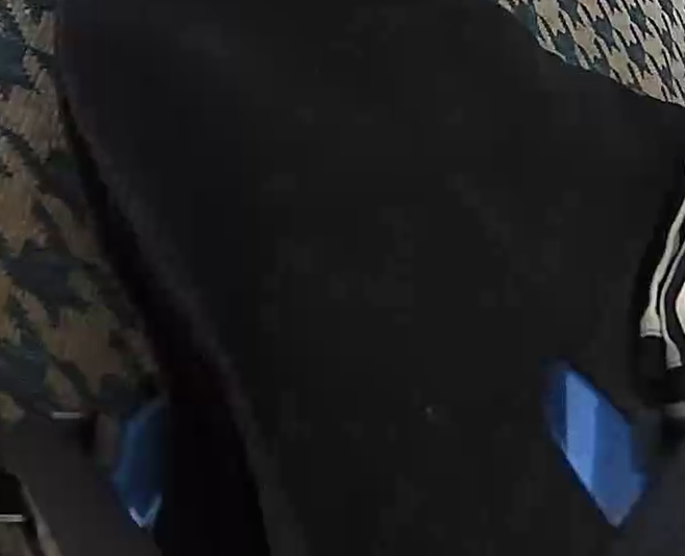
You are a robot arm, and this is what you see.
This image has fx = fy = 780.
The spot at pixel (432, 237) sits 198 millimetres from the camera.
The spot at pixel (62, 11) sits 158 millimetres from the camera.
Of the spot at pixel (160, 152) and the spot at pixel (315, 76), the one nearer the lens is the spot at pixel (160, 152).
The distance between the lens and the spot at pixel (28, 55) is 162 millimetres.
In camera coordinates, the spot at pixel (96, 287) has a depth of 161 millimetres.
